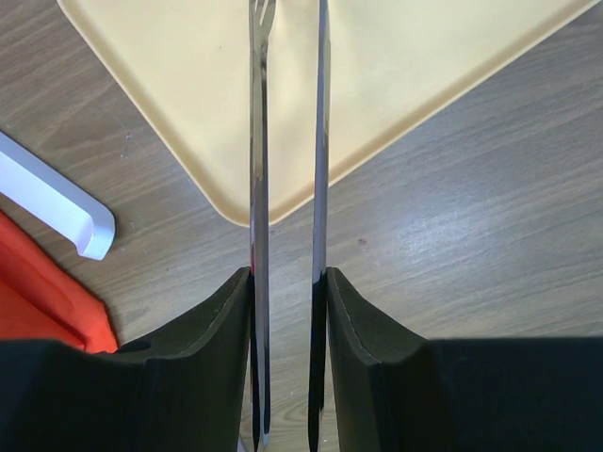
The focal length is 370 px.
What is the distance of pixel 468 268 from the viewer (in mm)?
270

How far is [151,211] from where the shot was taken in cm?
27.8

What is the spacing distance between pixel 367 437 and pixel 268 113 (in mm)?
221

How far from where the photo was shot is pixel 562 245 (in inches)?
10.22

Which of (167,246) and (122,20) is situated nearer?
(122,20)

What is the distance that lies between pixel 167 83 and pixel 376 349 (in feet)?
0.799

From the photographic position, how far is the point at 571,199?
0.823 feet

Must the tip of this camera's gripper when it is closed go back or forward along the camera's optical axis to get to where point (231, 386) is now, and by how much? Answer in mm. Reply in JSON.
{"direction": "back", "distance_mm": 49}

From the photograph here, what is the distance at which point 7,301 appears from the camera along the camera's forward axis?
0.263 meters

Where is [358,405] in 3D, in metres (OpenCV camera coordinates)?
(0.009, 0.030, 0.063)

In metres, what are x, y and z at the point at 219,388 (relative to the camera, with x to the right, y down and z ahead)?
(-0.020, 0.038, 0.087)

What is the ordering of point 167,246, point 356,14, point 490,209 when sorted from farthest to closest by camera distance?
point 167,246, point 490,209, point 356,14

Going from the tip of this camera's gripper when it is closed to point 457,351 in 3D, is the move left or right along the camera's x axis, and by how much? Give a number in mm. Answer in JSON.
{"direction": "right", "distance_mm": 20}

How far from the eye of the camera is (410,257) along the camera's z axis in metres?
0.271

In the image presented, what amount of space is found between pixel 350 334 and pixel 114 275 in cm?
27.0

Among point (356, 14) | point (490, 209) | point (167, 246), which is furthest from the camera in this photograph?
point (167, 246)

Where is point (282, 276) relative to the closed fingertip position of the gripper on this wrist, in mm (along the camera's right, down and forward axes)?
(-11, 17, 135)

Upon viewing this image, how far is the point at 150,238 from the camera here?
0.284 m

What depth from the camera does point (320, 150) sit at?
0.829 ft

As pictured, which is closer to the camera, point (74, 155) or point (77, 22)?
point (77, 22)

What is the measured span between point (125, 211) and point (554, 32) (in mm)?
313

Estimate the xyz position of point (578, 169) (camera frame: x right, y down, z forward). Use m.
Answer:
(0.184, -0.039, 0.245)

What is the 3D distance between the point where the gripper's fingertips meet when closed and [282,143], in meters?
0.131

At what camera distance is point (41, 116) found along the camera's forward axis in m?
0.265

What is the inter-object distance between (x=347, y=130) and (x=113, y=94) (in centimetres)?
16.6

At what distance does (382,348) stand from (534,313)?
262mm
